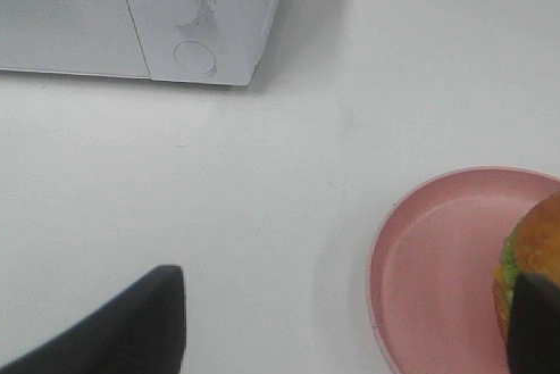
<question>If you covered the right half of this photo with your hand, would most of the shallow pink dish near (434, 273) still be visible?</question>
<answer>no</answer>
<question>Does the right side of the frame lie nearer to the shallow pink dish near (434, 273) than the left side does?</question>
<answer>yes</answer>
